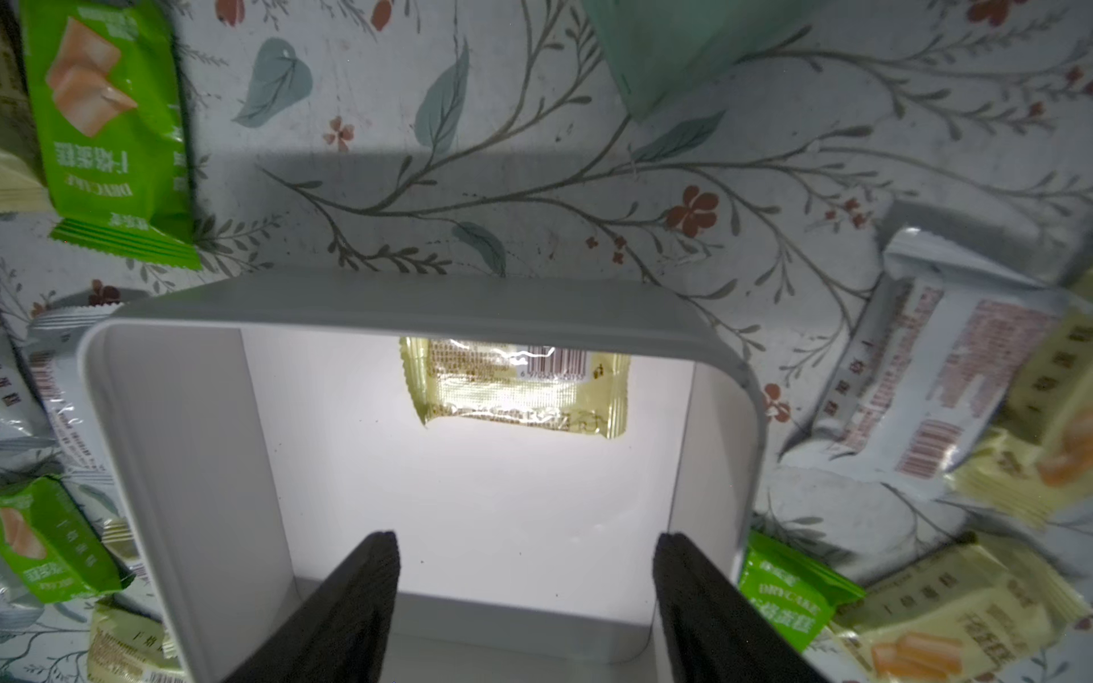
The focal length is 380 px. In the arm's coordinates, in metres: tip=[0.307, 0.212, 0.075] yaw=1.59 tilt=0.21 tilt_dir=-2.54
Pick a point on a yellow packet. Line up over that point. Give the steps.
Yellow packet: at (548, 387)
Spot straight below the gripper: (548, 436)
Error right in the picture ≈ 0.000 m
Error up in the picture ≈ 0.019 m
Picture right, in the arm's axes = (cos(yaw), sin(yaw)) = (cos(1.59), sin(1.59)) = (-0.019, 1.000)
Picture up, in the arm's axes = (-sin(yaw), cos(yaw)) = (-1.000, -0.019)
Move = error right × picture right + error up × picture up = 0.000 × (-0.019, 1.000) + 0.019 × (-1.000, -0.019) = (-0.019, 0.000) m
Target = tip + move = (0.307, 0.212) + (-0.019, 0.000) = (0.288, 0.212) m
Length of the move = √((-0.019)² + 0.000²) = 0.019 m
Lined up before the move (within 0.02 m)? 0.019 < 0.02, so yes
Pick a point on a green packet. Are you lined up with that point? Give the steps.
Green packet: at (97, 48)
Spot straight below the gripper: (548, 436)
Error right in the picture ≈ -0.151 m
Error up in the picture ≈ 0.124 m
Picture right, in the arm's axes = (cos(yaw), sin(yaw)) = (cos(1.59), sin(1.59)) = (-0.019, 1.000)
Picture up, in the arm's axes = (-sin(yaw), cos(yaw)) = (-1.000, -0.019)
Move = error right × picture right + error up × picture up = -0.151 × (-0.019, 1.000) + 0.124 × (-1.000, -0.019) = (-0.121, -0.153) m
Target = tip + move = (0.307, 0.212) + (-0.121, -0.153) = (0.186, 0.059) m
Length of the move = √((-0.121)² + (-0.153)²) = 0.195 m
Lined up (within 0.02 m)? 0.195 ≥ 0.02, so no
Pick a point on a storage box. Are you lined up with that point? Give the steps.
Storage box: at (271, 447)
Spot straight below the gripper: (548, 436)
Error right in the picture ≈ -0.129 m
Error up in the picture ≈ -0.023 m
Picture right, in the arm's axes = (cos(yaw), sin(yaw)) = (cos(1.59), sin(1.59)) = (-0.019, 1.000)
Picture up, in the arm's axes = (-sin(yaw), cos(yaw)) = (-1.000, -0.019)
Move = error right × picture right + error up × picture up = -0.129 × (-0.019, 1.000) + (-0.023) × (-1.000, -0.019) = (0.025, -0.129) m
Target = tip + move = (0.307, 0.212) + (0.025, -0.129) = (0.332, 0.083) m
Length of the move = √(0.025² + (-0.129)²) = 0.131 m
Lined up (within 0.02 m)? 0.131 ≥ 0.02, so no
